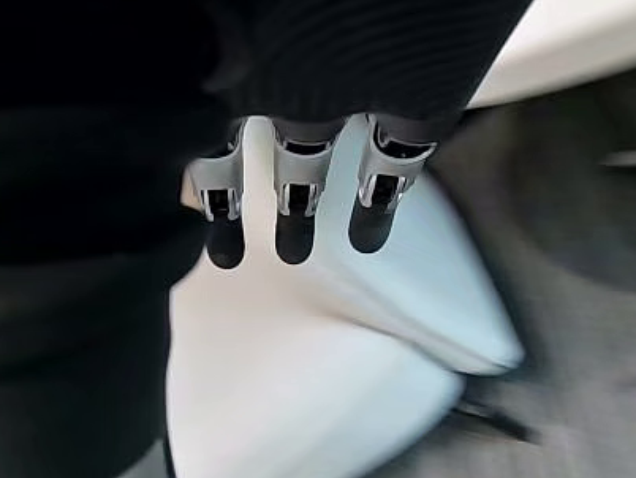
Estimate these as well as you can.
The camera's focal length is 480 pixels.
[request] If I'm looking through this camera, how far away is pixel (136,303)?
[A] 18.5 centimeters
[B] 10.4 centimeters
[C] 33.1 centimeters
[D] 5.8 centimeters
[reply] D
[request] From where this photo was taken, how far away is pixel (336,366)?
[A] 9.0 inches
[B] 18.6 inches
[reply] B
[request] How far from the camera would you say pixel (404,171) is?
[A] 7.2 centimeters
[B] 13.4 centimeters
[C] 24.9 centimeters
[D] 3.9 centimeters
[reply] B
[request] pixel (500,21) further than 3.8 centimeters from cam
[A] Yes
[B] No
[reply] A
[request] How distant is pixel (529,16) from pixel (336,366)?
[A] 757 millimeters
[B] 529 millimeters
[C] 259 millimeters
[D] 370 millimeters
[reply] D
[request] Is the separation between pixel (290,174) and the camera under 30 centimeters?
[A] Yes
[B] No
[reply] A
